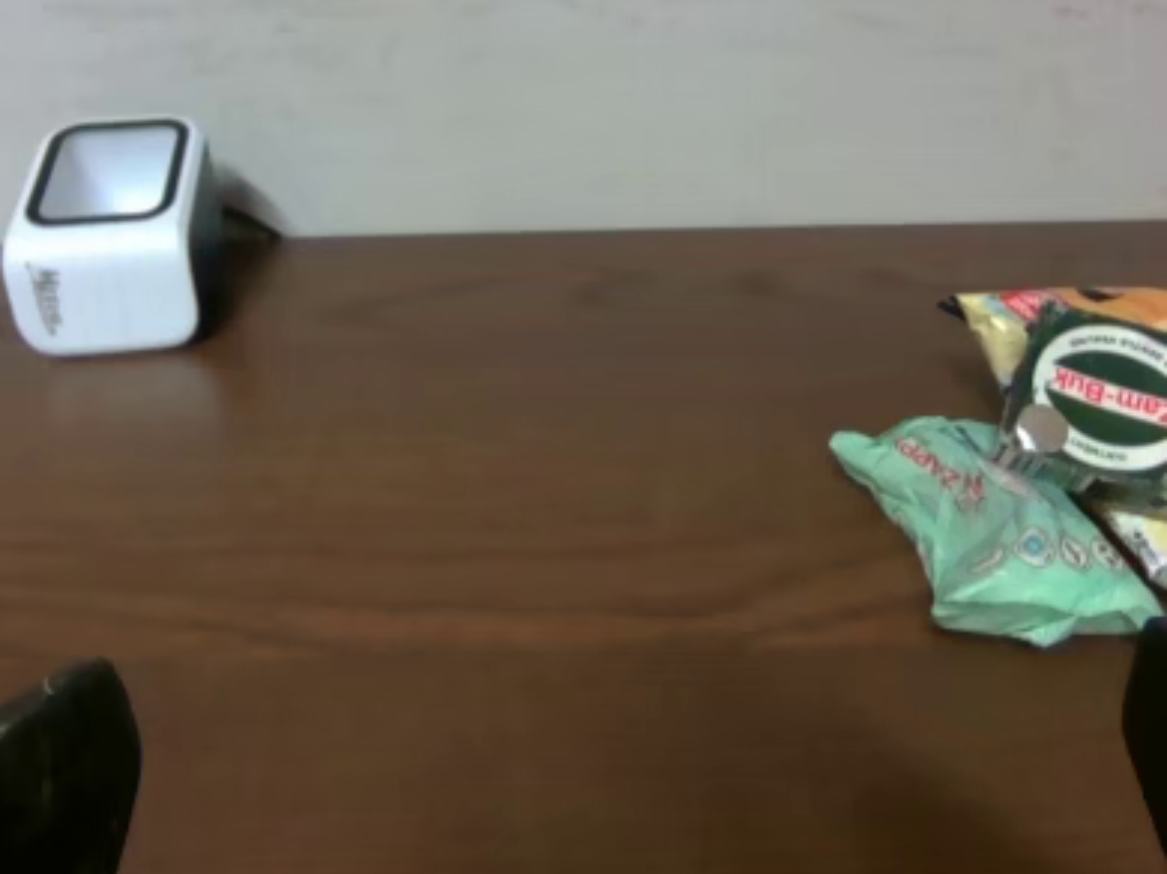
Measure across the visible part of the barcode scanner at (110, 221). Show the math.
Real size: about 12.2 cm
Edge pixels: (110, 124), (110, 351)
Apparent size = 351 - 124 = 227 px
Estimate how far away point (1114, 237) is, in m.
0.601
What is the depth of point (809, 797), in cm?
27.4
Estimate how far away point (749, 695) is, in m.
0.304
